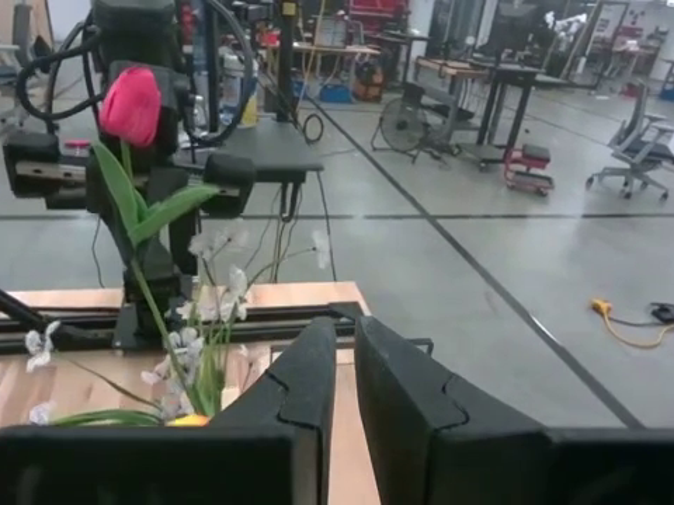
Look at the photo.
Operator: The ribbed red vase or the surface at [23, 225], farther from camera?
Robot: Not in the image.
